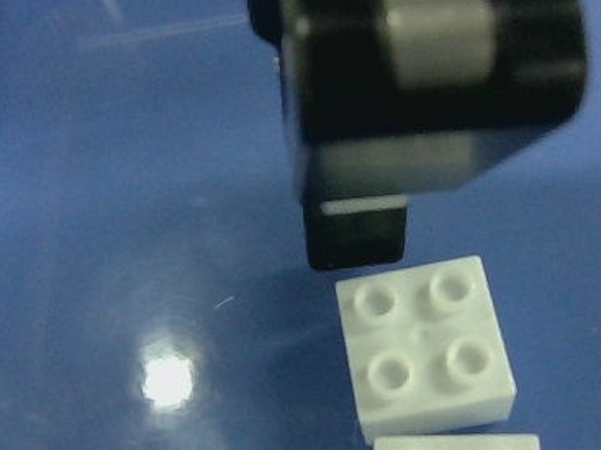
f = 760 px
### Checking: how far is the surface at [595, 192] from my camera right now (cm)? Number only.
18.8

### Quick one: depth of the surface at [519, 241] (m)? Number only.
0.185

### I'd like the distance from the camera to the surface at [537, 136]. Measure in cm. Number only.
7.5

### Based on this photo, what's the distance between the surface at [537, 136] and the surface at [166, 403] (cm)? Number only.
12.9

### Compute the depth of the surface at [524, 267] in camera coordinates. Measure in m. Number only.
0.181

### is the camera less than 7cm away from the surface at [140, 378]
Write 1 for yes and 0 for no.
0

